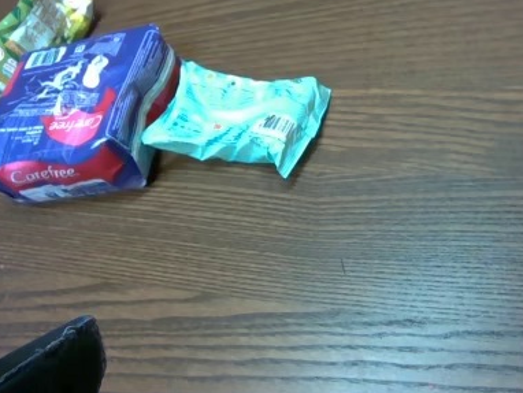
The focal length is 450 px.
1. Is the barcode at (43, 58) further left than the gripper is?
yes
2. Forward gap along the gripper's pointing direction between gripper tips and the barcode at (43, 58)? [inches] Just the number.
11.1
